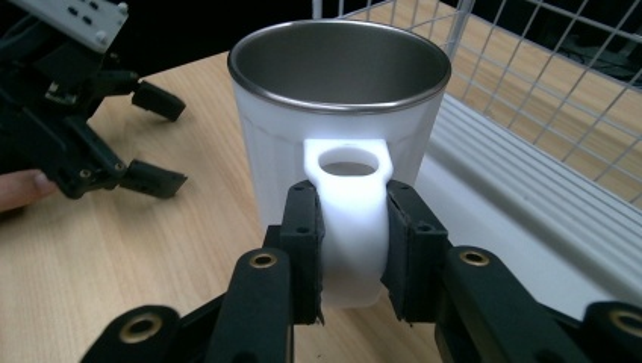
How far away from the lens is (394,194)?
0.084 m

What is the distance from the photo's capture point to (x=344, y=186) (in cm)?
8.4

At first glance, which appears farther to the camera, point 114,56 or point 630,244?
point 114,56

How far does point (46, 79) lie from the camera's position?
7.83 inches

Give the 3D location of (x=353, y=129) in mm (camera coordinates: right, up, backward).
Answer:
(10, 15, -97)

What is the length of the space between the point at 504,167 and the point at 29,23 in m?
0.322

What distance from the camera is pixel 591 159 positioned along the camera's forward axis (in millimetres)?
286

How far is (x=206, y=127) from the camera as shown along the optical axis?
308 mm

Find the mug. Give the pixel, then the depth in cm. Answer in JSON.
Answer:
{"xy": [333, 127], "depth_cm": 9.7}

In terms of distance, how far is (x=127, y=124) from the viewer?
12.15 inches

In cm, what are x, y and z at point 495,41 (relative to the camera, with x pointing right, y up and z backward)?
(22.7, 18.1, -42.2)

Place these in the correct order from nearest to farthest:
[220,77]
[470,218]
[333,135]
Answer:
[333,135]
[470,218]
[220,77]

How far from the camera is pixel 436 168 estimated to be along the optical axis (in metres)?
0.257

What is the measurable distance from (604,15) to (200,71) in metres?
1.702

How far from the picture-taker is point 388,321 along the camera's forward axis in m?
0.196

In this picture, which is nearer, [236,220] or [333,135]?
[333,135]

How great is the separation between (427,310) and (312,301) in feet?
0.088
